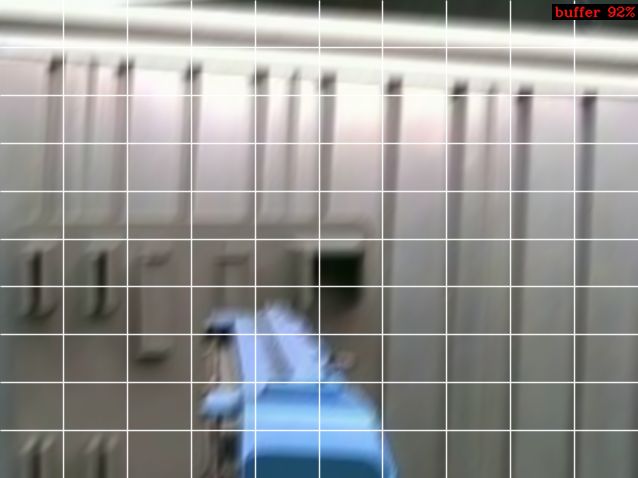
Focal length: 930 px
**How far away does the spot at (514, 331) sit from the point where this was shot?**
Looks like 57.0 cm.

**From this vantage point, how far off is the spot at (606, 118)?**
I'd estimate 57.3 cm.

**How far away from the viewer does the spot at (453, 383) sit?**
Somewhere near 56.6 cm.

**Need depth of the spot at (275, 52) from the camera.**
Its depth is about 54.2 cm.

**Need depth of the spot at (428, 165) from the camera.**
Around 55.8 cm.

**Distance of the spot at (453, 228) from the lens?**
Somewhere near 56.2 cm.

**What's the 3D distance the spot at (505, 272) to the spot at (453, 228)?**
Approximately 4.1 cm.

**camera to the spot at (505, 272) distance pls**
Somewhere near 56.8 cm.

